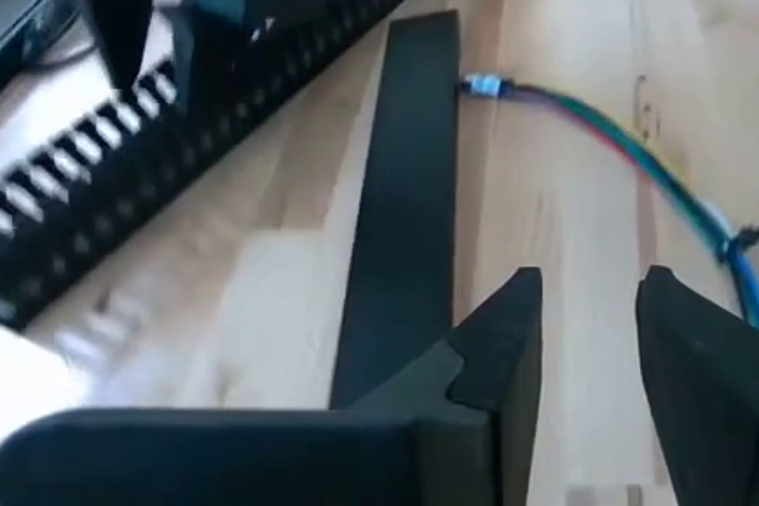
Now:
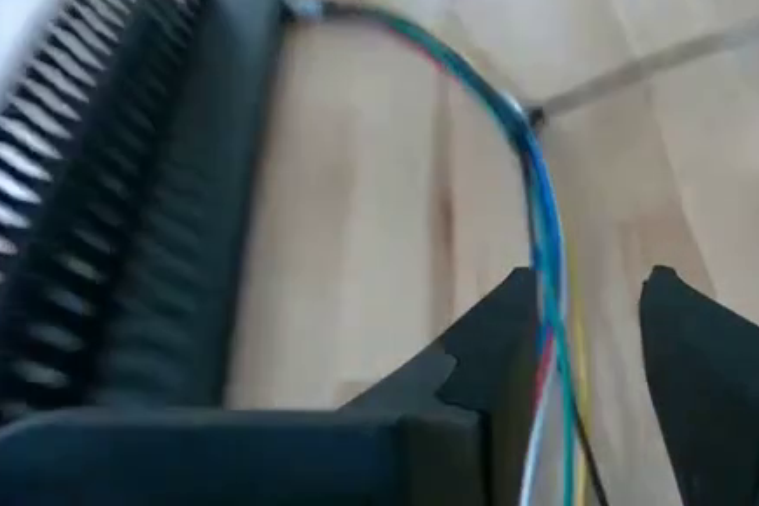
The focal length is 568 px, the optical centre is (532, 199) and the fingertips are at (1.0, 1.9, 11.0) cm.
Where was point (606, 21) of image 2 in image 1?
out of view
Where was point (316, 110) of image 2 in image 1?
[506, 191]
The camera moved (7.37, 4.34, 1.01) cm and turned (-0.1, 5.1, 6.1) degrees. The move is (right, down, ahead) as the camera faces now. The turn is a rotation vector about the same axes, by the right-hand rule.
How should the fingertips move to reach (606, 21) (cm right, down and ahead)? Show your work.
Match in image 1: out of view, so can't triangulate
Depth by eye ≈ 30.3 cm
Right of the camera = (x − centre x) × depth ÷ focal length = (606 − 532) × 30.3 ÷ 568 = 3.9 cm
Down from the camera = (y − centre y) × depth ÷ focal length = (21 − 199) × 30.3 ÷ 568 = -9.5 cm
Offset = (right, down, depth) − fingertips = (3.9, -9.5, 30.3) − (1.0, 1.9, 11.0) = (2.9, -11.4, 19.3) cm
If I closed now, would that point be between the fingertips? no
